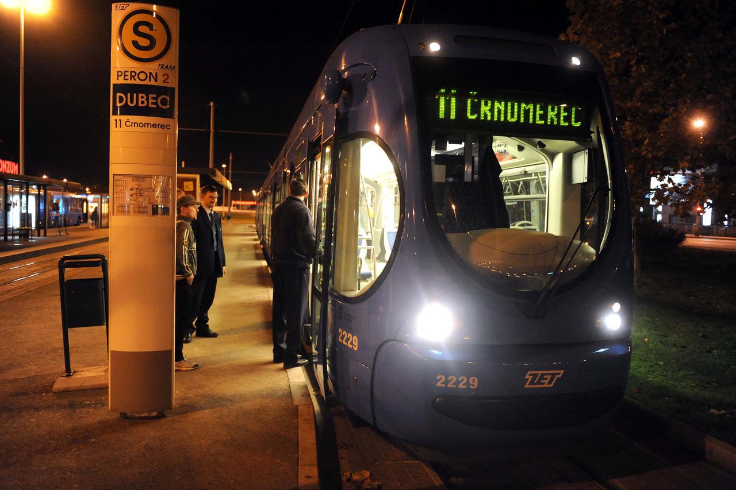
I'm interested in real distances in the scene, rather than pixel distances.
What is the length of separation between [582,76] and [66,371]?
17.5 ft

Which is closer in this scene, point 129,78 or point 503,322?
point 503,322

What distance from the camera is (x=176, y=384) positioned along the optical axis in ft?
18.6

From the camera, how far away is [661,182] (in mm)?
11922

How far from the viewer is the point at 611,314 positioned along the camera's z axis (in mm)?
3980

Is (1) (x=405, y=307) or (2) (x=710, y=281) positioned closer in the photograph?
(1) (x=405, y=307)

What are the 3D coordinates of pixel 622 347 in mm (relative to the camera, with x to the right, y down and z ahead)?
(1704, 686, 3984)

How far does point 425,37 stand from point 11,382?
16.2ft

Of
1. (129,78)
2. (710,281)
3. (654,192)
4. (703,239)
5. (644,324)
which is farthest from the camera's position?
(703,239)

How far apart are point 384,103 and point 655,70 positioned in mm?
8388

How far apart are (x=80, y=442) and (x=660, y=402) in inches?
190

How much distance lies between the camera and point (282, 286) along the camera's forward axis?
6359 millimetres

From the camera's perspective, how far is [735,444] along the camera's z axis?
438 centimetres

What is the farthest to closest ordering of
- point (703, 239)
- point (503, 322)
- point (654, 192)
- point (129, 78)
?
1. point (703, 239)
2. point (654, 192)
3. point (129, 78)
4. point (503, 322)

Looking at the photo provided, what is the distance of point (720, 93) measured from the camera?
32.3ft

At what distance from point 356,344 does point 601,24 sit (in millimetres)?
9718

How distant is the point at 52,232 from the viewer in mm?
33812

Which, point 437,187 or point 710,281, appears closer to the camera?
point 437,187

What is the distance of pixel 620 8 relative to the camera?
10.7 meters

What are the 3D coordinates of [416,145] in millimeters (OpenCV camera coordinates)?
(317, -649, 3879)

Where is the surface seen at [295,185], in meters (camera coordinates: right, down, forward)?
(-0.76, -0.63, 6.23)

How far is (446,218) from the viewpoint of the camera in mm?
4121

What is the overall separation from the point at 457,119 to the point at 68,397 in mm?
4094
